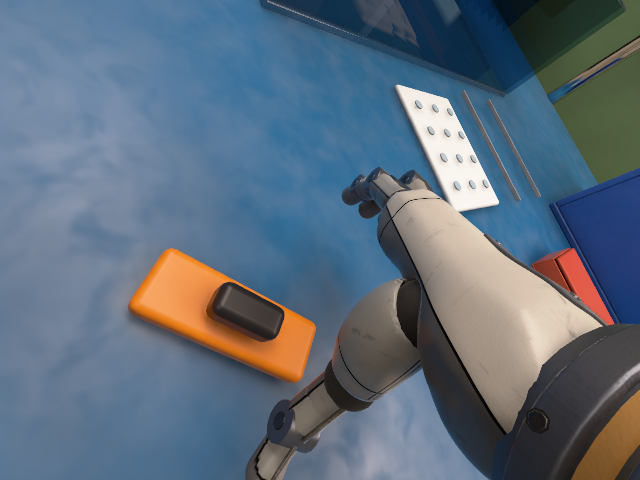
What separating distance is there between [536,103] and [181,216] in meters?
1.274

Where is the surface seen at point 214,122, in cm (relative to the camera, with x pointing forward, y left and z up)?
(27.0, 9.1, 10.2)

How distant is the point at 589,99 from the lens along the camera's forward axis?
1.453m

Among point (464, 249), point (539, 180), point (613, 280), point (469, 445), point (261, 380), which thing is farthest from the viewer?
point (539, 180)

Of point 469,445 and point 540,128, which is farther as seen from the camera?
point 540,128

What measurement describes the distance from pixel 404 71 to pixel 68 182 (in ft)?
1.724

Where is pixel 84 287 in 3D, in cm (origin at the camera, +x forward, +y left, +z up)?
(17.7, 13.3, -2.7)

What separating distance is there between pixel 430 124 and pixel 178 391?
48.8 centimetres

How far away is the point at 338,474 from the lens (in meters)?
0.219

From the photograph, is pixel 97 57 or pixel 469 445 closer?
pixel 469 445

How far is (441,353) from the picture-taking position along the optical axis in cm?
7.6

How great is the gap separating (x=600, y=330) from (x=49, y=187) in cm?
25.4

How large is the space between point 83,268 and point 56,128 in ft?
0.311

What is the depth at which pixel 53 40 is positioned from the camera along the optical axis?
0.218 m

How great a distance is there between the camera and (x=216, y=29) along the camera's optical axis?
1.029 ft

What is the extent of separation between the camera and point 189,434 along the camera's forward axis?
7.06 inches

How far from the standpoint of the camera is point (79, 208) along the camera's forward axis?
7.46 inches

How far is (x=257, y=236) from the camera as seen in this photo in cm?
25.3

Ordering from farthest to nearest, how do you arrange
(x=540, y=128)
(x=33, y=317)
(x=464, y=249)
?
(x=540, y=128) → (x=33, y=317) → (x=464, y=249)

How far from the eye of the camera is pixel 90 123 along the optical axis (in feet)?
0.693

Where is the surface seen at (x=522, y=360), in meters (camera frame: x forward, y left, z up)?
(0.064, -0.042, -0.025)

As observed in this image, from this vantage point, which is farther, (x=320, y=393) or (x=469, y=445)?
(x=320, y=393)

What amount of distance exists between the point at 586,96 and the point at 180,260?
196.2 centimetres
